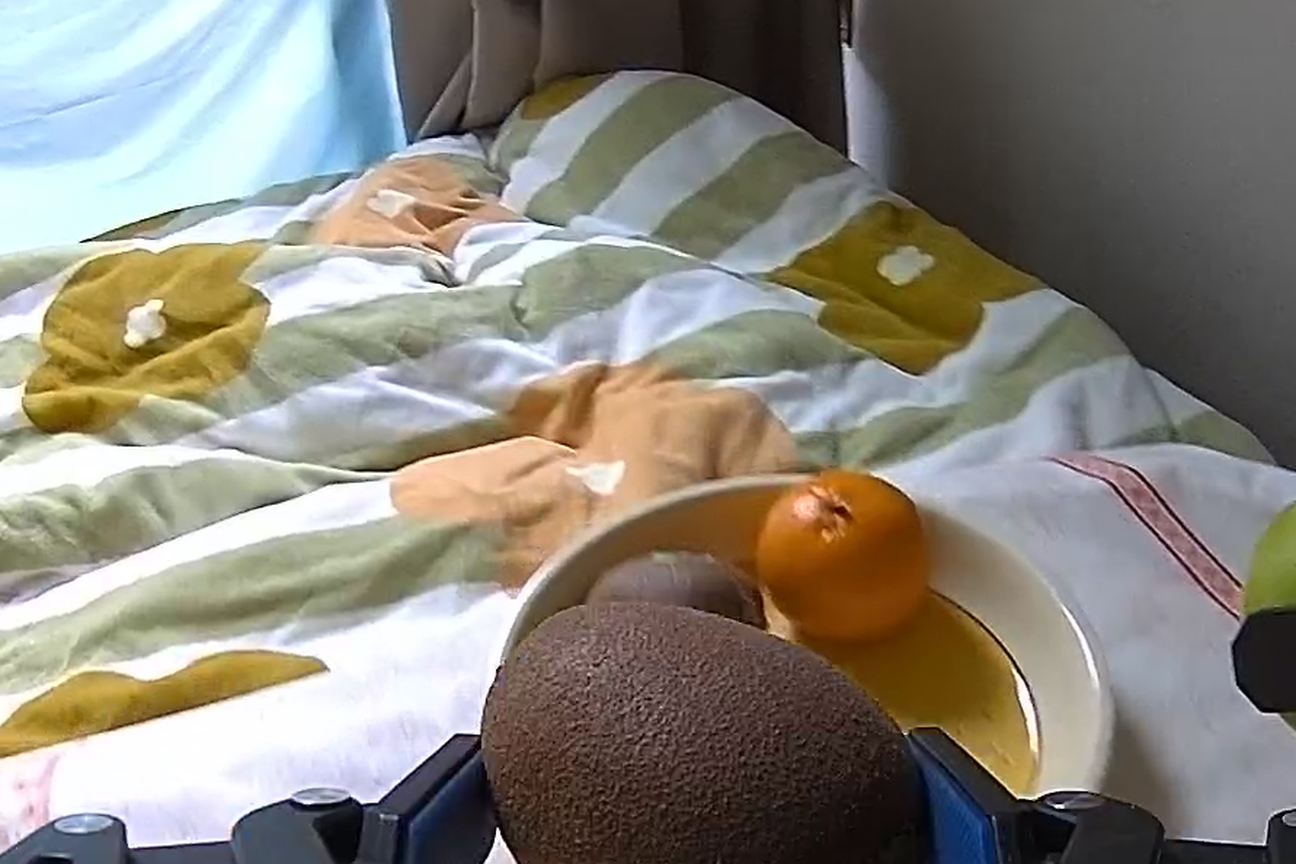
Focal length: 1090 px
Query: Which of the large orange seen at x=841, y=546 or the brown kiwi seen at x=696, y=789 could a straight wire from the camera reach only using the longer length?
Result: the large orange
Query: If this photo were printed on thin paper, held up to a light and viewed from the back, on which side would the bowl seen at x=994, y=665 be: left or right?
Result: left
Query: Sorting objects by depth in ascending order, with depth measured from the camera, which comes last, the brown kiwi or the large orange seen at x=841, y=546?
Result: the large orange
